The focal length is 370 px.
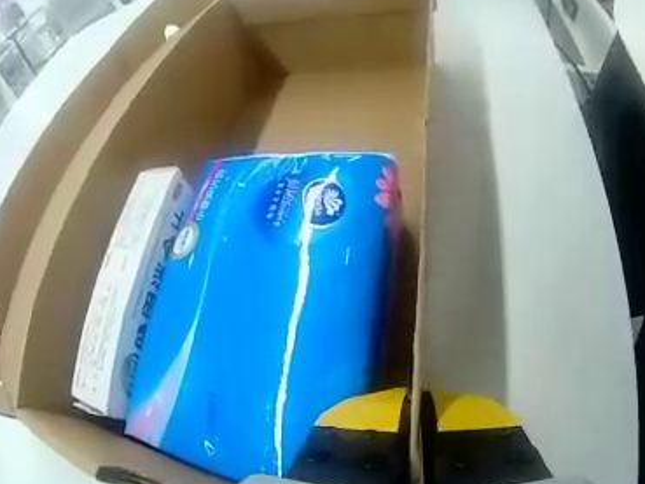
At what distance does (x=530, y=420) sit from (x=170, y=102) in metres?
0.248

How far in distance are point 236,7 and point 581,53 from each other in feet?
1.430

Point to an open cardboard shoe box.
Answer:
(208, 82)

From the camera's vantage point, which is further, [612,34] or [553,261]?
[612,34]

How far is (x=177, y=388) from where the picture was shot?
4.69 inches

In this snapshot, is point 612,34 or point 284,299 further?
point 612,34

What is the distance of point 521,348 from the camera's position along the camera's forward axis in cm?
14.6

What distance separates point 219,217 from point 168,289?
0.036 m

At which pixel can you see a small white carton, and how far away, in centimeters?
(124, 285), 14.0 centimeters

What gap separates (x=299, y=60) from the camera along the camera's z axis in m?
0.269

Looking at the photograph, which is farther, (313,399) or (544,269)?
(544,269)

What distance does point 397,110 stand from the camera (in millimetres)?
230

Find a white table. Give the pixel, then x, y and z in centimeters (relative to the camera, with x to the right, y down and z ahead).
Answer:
[506, 205], at (9.9, -2.0, 18.2)

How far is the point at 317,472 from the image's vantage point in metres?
0.069

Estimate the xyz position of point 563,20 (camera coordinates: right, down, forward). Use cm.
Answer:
(35.8, -35.5, 41.1)

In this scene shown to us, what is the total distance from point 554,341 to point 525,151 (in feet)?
0.387

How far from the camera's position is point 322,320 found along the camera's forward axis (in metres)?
0.117

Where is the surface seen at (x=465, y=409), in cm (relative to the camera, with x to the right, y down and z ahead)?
(3.5, 4.5, 8.5)

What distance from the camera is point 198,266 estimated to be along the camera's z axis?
139 millimetres

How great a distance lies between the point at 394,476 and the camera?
6.5 cm

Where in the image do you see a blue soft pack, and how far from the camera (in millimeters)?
(277, 304), 122 millimeters
